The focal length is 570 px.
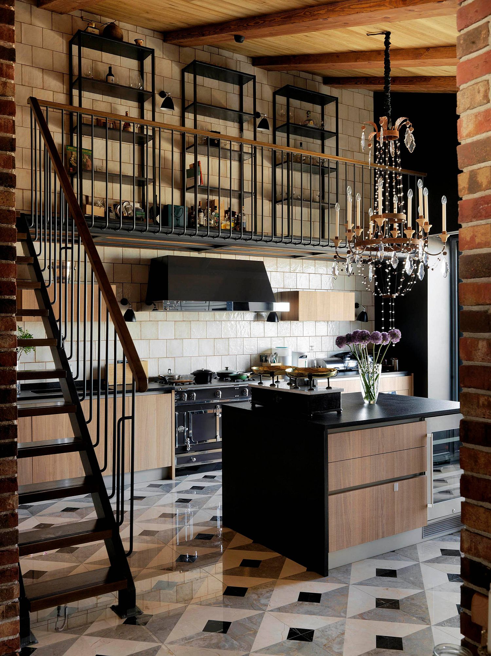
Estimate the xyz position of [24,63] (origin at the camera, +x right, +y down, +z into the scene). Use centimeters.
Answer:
(-232, -276, 593)

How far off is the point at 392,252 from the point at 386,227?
0.27 m

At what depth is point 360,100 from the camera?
8508 mm

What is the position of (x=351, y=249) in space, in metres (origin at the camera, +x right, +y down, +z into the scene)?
(0.82, -0.61, 4.41)

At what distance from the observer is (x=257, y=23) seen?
5.92m

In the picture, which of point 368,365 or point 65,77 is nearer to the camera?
point 368,365

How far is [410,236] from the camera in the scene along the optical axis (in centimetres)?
412

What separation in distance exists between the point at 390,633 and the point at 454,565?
1057 millimetres

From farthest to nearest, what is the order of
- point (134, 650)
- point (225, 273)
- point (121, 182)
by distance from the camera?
point (225, 273) > point (121, 182) > point (134, 650)

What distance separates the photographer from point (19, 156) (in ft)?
18.9

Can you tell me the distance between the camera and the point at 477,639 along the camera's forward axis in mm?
1517

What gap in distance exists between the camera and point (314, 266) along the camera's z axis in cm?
808

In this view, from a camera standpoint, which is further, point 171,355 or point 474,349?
point 171,355

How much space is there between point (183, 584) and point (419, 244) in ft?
9.31

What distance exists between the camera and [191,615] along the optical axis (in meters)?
3.07

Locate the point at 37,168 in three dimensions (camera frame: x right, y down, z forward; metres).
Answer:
(-2.22, -1.70, 6.02)

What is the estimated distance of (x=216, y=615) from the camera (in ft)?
10.1

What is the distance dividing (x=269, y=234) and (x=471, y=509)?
19.1 feet

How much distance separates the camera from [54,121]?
6.16 metres

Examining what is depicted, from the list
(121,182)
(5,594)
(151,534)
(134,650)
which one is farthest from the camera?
(121,182)

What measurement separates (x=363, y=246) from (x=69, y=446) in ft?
8.26

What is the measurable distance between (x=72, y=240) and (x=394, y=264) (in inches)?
88.2

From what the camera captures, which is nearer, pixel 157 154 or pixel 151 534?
pixel 151 534
